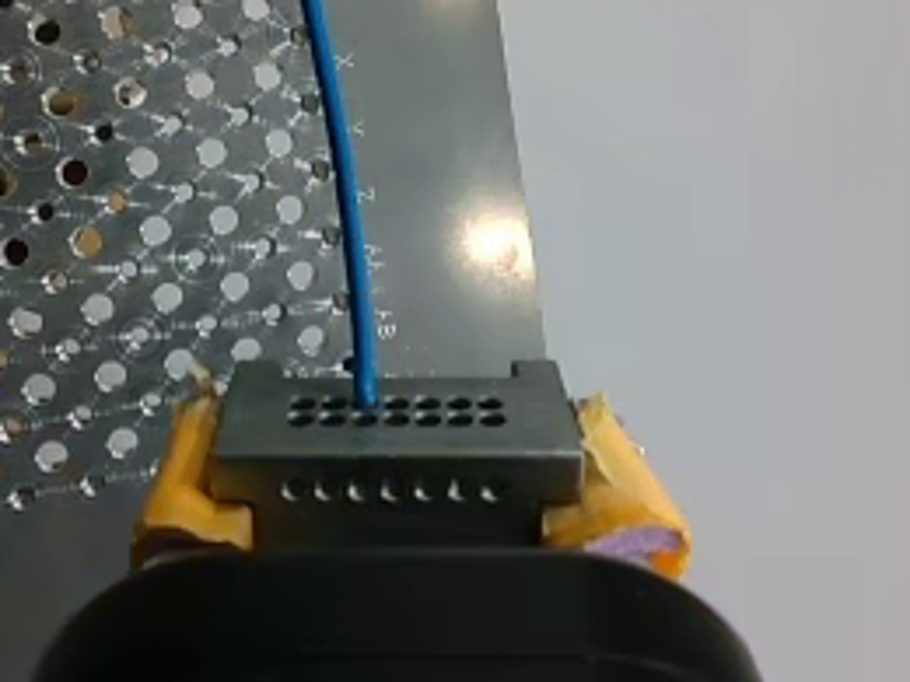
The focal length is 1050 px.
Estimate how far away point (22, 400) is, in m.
0.303
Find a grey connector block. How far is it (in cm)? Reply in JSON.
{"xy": [435, 470], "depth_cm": 11.5}
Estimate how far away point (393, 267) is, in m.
0.319
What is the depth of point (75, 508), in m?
0.307
